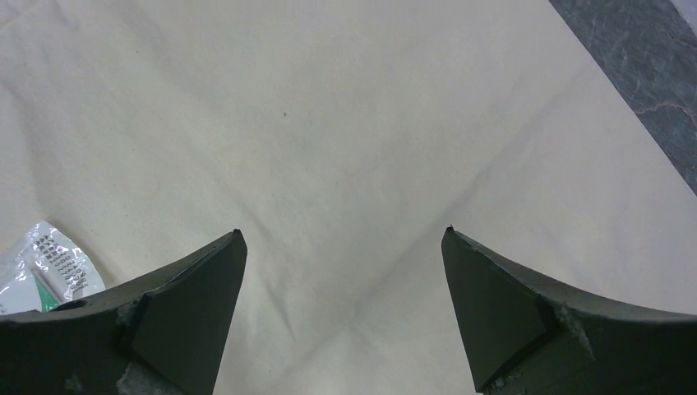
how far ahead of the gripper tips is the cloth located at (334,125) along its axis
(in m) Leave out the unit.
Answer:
0.13
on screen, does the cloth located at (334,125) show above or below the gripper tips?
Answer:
above
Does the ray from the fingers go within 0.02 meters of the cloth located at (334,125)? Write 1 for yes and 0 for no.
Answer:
0
